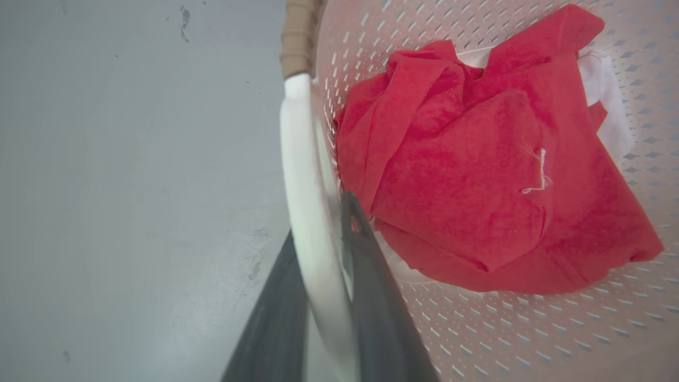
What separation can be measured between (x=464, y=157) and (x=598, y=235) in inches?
4.95

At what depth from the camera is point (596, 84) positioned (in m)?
0.235

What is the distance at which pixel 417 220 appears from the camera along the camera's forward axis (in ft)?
0.634

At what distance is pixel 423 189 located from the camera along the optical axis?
7.61 inches

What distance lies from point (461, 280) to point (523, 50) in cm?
20.8

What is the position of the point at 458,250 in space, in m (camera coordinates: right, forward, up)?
(0.087, 0.188, -0.050)

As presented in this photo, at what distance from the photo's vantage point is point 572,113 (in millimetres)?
202

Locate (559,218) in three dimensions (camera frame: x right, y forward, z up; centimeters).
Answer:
(17.6, 20.1, -2.9)

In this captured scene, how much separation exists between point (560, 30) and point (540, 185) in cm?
13.4

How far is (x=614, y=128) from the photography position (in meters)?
0.227

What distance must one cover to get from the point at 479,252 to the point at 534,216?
4.8 centimetres

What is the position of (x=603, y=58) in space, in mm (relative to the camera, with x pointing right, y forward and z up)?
(250, 230, 117)

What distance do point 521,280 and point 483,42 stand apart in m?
0.210

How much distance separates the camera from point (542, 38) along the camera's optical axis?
217 mm

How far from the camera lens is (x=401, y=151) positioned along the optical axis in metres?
0.199

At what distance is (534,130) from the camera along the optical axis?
191 millimetres

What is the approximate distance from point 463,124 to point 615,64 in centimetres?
17.5

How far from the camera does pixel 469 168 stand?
0.623 ft
